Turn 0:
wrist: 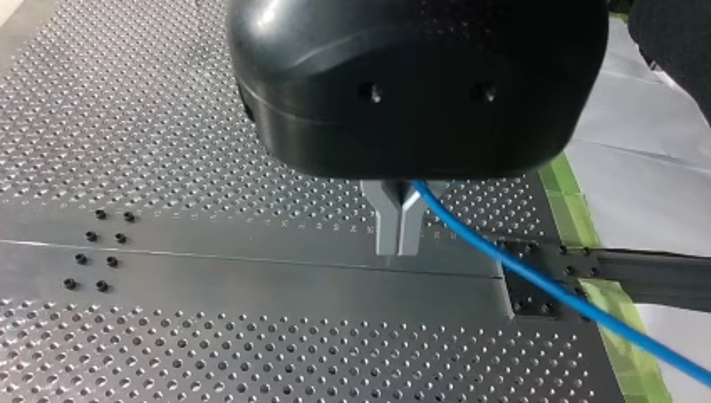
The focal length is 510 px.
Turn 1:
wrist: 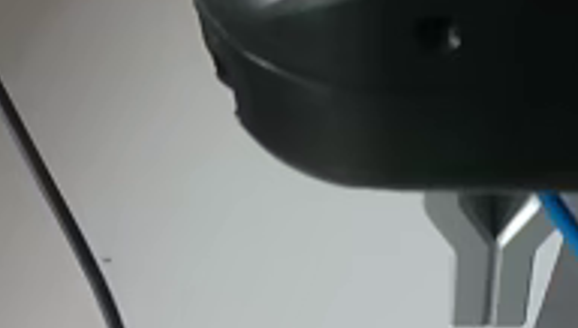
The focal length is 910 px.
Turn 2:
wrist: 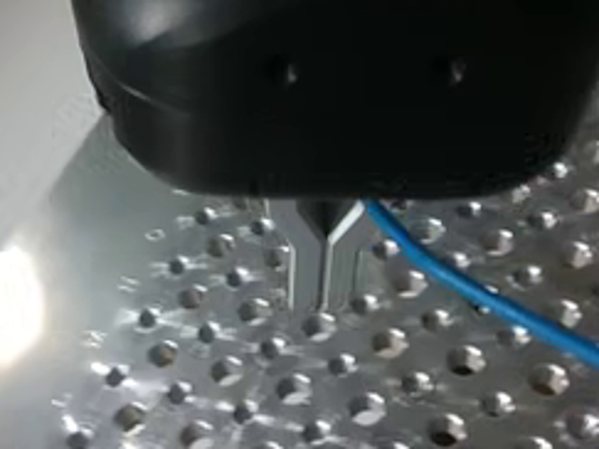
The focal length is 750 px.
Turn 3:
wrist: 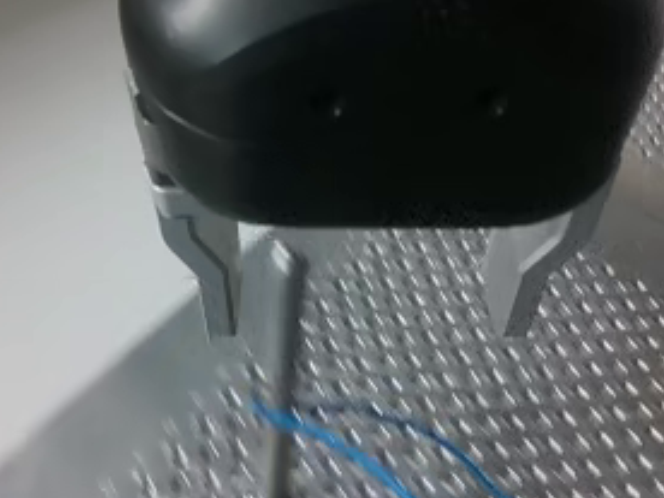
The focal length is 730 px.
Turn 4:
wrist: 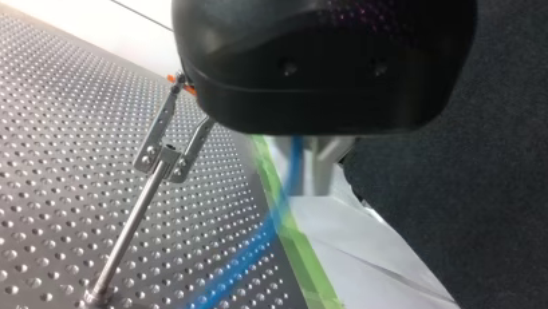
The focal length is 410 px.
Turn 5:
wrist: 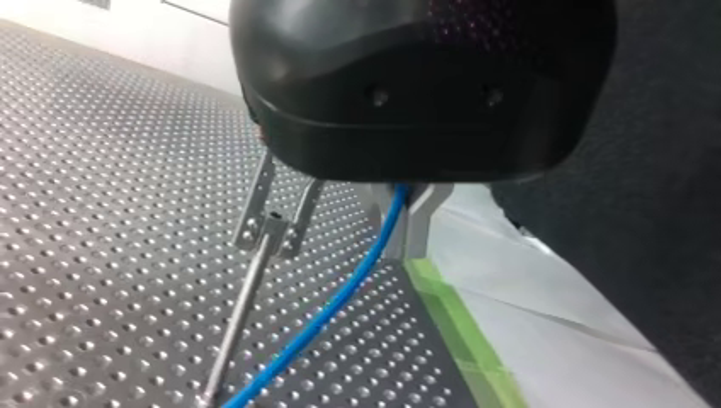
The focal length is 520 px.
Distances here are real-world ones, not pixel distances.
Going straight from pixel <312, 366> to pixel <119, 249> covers 0.17 meters.
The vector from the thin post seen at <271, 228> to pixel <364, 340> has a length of 0.18 meters.
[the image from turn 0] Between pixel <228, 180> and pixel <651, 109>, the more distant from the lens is pixel <651, 109>.
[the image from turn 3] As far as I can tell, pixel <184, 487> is 0.33 meters from the camera.
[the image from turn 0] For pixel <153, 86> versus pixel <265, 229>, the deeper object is pixel <153, 86>.
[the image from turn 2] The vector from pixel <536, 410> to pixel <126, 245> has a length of 0.13 meters.
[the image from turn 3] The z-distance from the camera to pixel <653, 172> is 0.54 meters.
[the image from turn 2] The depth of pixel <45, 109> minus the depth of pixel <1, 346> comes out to 0.07 meters.
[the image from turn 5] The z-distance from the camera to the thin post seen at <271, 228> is 0.24 meters.
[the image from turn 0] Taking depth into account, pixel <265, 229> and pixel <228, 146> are 0.15 meters apart.
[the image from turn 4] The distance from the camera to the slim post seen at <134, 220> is 0.26 meters.
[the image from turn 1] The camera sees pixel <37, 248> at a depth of 0.45 meters.
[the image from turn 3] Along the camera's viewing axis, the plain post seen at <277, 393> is 0.26 meters out.
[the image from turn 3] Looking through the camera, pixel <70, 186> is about 0.47 meters away.
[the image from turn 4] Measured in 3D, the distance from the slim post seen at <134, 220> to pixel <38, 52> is 0.49 meters.
